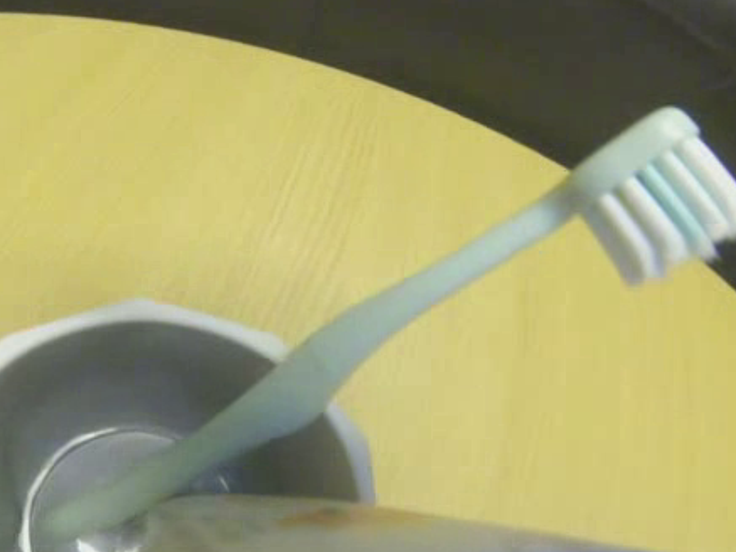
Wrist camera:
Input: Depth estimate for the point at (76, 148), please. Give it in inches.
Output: Looks like 10.4 in.
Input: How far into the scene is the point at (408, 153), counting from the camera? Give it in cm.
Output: The point at (408, 153) sits about 34.9 cm away.
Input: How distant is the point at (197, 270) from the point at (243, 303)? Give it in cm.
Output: Somewhere around 2.8 cm.
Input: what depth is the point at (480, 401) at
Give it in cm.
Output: That's 25.1 cm.
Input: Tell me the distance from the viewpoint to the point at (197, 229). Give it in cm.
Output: Its depth is about 25.2 cm.
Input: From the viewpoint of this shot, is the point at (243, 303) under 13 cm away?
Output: nope
